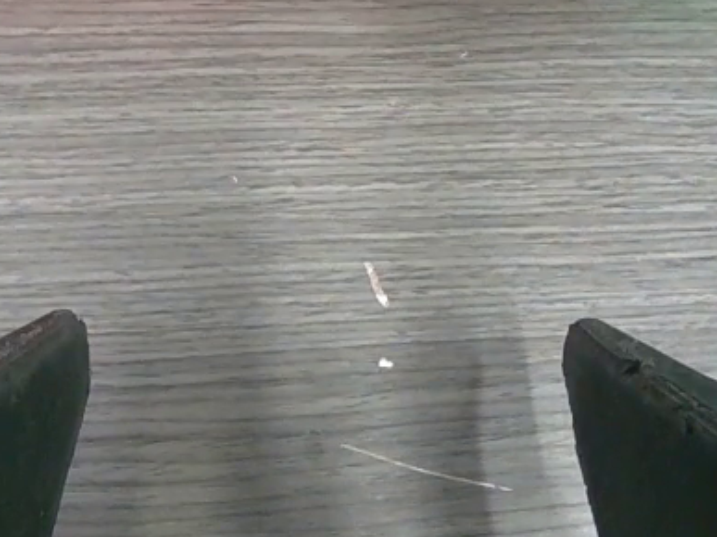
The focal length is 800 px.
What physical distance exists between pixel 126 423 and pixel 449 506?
6.9 cm

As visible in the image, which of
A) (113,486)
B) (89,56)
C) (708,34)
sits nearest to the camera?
(113,486)

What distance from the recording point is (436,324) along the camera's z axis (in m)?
0.179

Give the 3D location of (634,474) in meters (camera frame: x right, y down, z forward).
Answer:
(0.040, 0.030, 0.117)

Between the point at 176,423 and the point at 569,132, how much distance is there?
0.115 m

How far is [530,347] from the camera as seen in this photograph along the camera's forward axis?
0.592 feet

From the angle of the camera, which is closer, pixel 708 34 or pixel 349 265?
pixel 349 265

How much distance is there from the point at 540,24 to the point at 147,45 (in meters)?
0.099

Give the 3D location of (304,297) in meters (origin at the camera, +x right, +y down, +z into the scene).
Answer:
(-0.012, 0.006, 0.178)

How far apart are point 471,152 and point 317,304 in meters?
0.053

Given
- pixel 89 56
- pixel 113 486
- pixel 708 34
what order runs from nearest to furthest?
1. pixel 113 486
2. pixel 89 56
3. pixel 708 34

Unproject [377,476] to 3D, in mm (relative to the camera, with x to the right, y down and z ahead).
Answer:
(4, 43, 169)

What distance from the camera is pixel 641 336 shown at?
18.4 centimetres

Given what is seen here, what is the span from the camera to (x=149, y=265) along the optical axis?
0.176m

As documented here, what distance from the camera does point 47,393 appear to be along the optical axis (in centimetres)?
12.8

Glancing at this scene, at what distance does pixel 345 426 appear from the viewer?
0.562ft

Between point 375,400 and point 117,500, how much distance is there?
0.057 metres

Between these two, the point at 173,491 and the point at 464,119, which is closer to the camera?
the point at 173,491

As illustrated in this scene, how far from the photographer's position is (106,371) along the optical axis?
6.65 inches

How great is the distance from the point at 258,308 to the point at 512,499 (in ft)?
0.221

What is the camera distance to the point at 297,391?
0.565ft

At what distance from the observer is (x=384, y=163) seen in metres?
0.188
